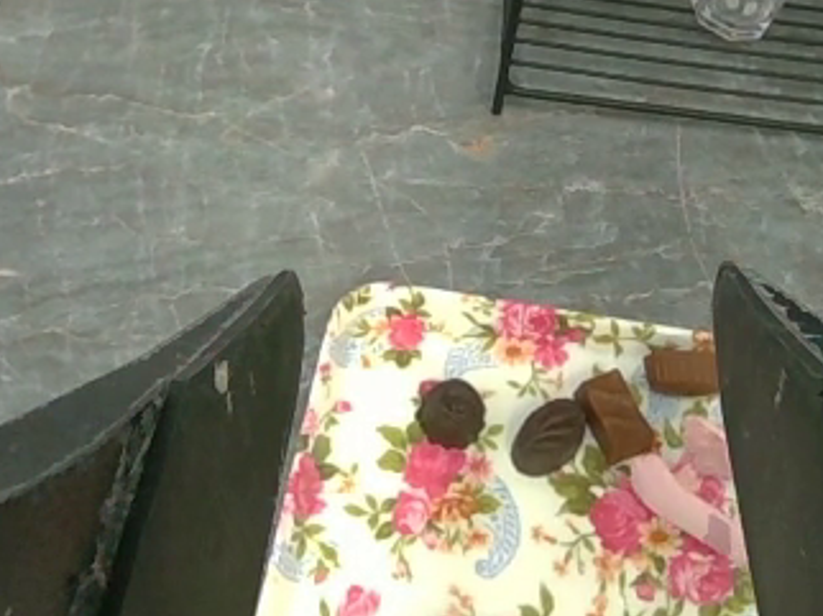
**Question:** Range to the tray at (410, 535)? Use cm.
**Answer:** ~39.3 cm.

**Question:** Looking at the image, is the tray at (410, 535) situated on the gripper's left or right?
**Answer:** Left.

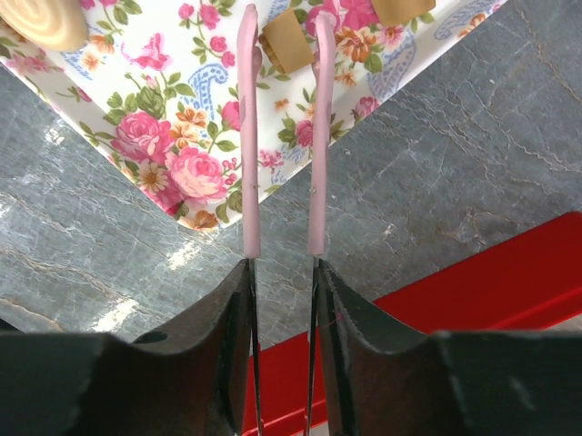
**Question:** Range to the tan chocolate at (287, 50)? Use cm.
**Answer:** ~15.6 cm.

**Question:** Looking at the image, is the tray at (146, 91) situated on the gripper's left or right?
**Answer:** Left.

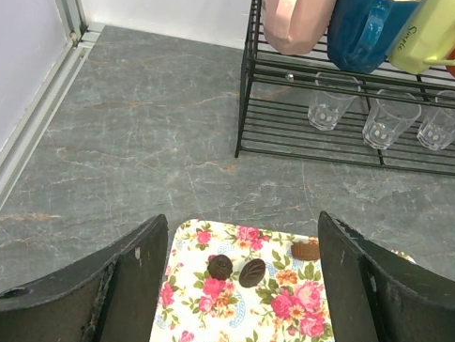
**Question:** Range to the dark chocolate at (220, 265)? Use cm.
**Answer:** ~41.3 cm.

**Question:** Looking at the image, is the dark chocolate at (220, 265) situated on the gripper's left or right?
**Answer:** Left.

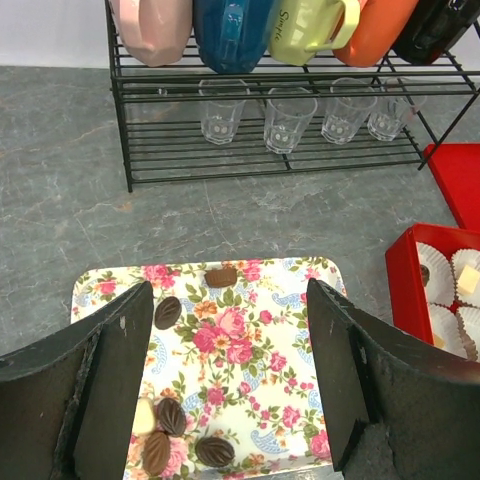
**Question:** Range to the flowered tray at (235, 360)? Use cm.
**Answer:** ~40.2 cm.

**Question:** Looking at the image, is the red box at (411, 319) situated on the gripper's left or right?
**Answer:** Right.

